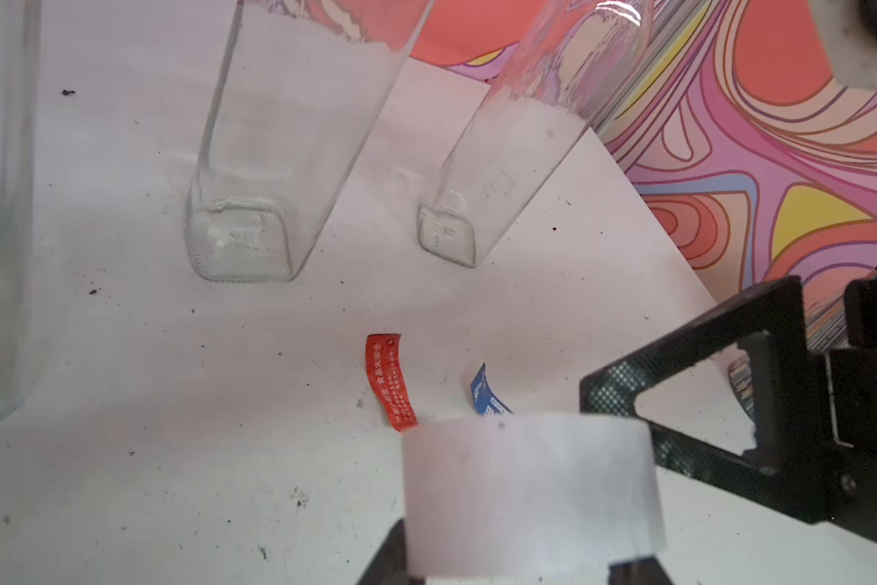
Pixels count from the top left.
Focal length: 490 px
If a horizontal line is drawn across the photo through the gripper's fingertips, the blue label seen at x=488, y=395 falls above it.
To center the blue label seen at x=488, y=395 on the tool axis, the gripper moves 0.01 m left and 0.12 m down.
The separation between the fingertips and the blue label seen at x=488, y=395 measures 0.22 m.
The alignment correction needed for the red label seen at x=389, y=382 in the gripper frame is 0.07 m left and 0.09 m down.
